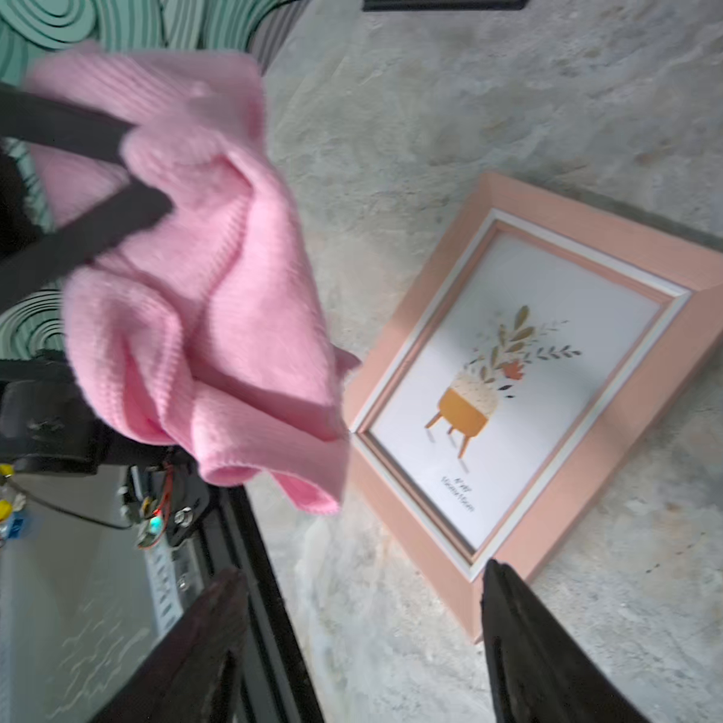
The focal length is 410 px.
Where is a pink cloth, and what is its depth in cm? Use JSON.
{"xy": [205, 359], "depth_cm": 13.6}
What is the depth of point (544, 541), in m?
0.189
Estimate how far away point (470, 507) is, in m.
0.214
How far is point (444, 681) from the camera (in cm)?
21.2
